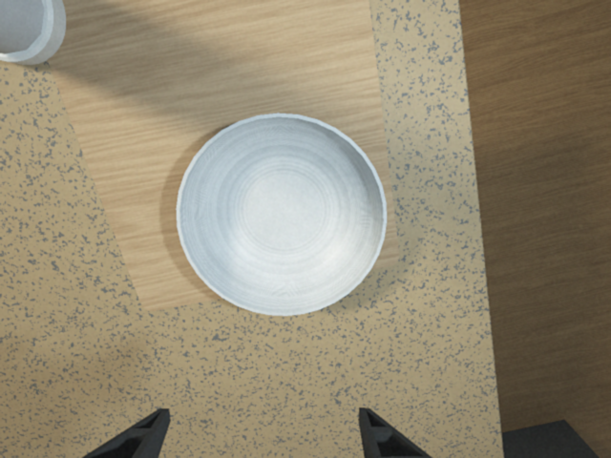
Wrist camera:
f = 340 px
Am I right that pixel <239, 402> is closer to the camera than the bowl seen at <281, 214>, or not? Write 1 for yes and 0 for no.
0
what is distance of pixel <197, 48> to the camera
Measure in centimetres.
32.3 centimetres
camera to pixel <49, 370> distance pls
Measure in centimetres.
42.6 centimetres
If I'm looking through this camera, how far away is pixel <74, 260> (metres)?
0.384 metres
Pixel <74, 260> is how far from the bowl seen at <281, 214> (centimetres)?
23.9 centimetres
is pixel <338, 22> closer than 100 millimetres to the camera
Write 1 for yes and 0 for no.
0
